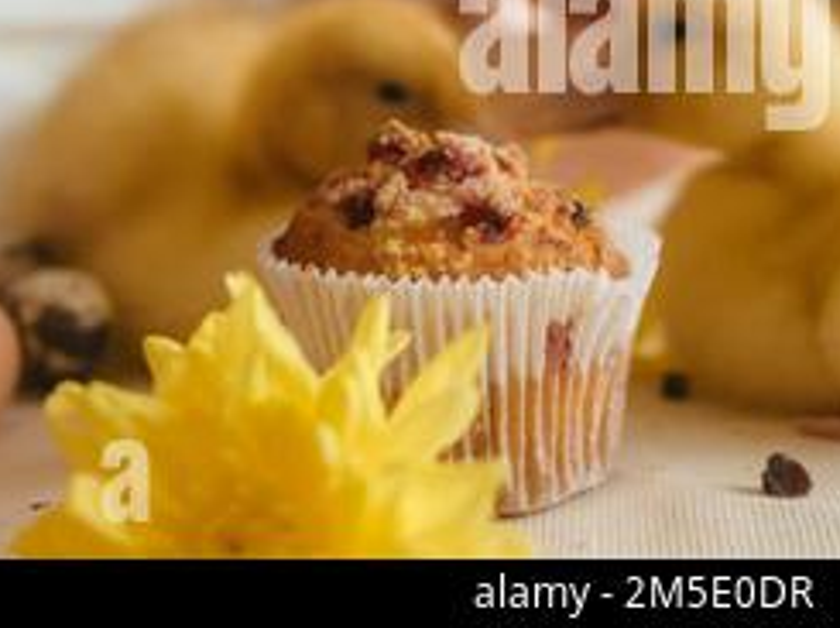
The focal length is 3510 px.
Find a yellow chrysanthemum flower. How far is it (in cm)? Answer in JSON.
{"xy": [276, 451], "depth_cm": 54.5}
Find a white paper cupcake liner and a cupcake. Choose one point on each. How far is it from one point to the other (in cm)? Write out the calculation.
White paper cupcake liner: at (522, 365), depth ≈ 62.1 cm
Cupcake: at (471, 279), depth ≈ 61.3 cm
Gap across the image ≈ 1.8 cm
Depth gap = 62.1 − 61.3 = 0.8 cm
Distance = √(gap across the image² + depth gap²) = √(1.8² + 0.8²) = 2.0 cm
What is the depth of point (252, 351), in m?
0.548
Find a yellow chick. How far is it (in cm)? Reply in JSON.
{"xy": [221, 142], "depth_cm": 72.6}
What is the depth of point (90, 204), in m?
0.737
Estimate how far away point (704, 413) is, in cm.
68.5
